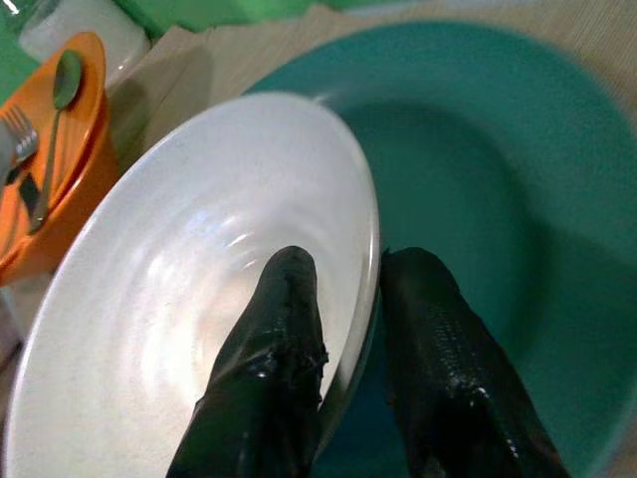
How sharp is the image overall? Somewhat soft and grainy
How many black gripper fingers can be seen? There are two black gripper fingers.
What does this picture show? A black two-fingered gripper is at the rim of a white dish tilted over a teal plate, with an orange container of cutlery nearby.
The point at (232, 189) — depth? approx. 0.170 m
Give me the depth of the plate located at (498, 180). approx. 0.133 m
